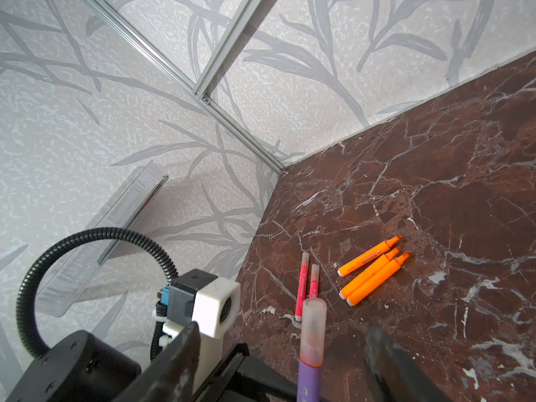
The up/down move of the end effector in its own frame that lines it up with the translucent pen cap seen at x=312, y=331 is 0.04 m down.
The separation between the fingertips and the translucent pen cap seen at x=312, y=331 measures 0.06 m.
